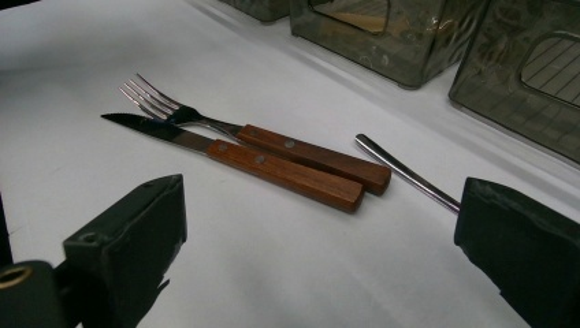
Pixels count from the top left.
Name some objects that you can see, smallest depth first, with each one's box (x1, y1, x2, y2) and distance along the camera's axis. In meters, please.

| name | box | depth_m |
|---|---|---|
| gray transparent plastic bin | [449, 0, 580, 167] | 0.167 |
| silver metal utensil | [356, 134, 460, 215] | 0.185 |
| gray transparent plastic bin | [290, 0, 484, 89] | 0.206 |

